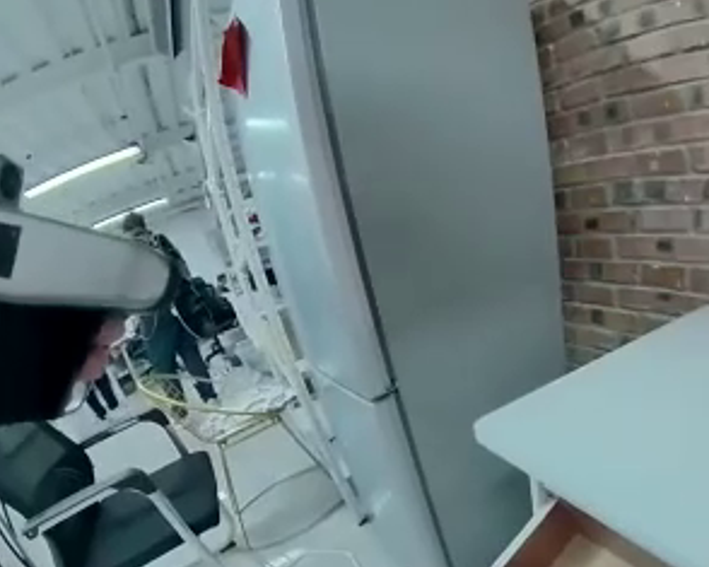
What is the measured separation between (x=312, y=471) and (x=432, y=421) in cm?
113.7

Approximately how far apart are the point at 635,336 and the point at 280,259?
0.854 meters

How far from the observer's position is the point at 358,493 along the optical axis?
1.151 meters

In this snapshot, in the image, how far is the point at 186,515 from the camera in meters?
0.837

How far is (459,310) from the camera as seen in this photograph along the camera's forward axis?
70.0cm

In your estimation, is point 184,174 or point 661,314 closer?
point 661,314

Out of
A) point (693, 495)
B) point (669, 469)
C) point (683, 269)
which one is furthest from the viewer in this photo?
point (683, 269)

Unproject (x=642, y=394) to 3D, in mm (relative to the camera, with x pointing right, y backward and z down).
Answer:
(311, -304, 105)

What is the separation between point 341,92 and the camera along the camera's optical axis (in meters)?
0.603

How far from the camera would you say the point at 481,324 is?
0.721 metres

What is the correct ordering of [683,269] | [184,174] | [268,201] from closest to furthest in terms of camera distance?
[683,269] < [268,201] < [184,174]

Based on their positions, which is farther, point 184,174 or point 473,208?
point 184,174

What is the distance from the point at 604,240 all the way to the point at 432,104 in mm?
476

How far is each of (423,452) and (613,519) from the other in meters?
0.533

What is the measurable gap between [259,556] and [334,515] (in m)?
0.322

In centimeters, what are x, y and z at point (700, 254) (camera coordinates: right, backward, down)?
(63.3, -51.7, -11.1)

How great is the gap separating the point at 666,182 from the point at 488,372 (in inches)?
21.55

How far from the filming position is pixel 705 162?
0.491 meters

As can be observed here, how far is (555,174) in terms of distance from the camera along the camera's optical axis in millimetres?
843

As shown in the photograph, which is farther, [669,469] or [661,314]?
[661,314]

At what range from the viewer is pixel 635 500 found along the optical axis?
179 millimetres

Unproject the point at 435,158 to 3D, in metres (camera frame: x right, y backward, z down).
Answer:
(0.132, -0.669, -0.227)

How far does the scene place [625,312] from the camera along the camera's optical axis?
2.294 feet
